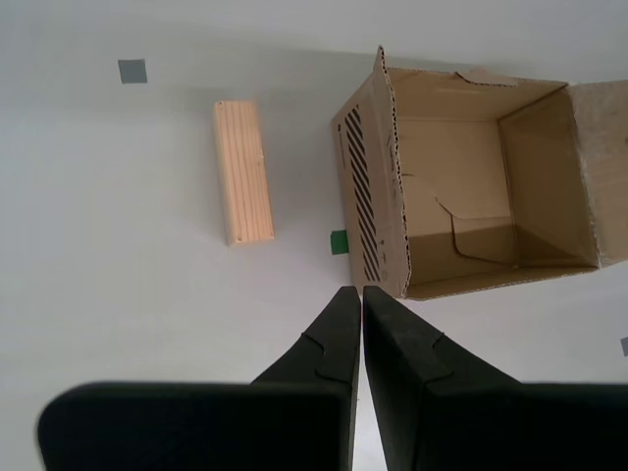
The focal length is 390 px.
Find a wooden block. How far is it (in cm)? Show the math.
Location: (238, 136)
Edge pixels: (235, 101), (251, 242)
Span in pixels = √((251 − 235)² + (242 − 101)²) = 142 px
Actual span ≈ 12.5 cm
Distance from the camera = focal length × actual span ÷ span in pixels = 390 × 12.5 ÷ 142 = 34.3 cm
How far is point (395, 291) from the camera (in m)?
0.309
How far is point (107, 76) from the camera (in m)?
0.364
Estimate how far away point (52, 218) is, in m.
0.339
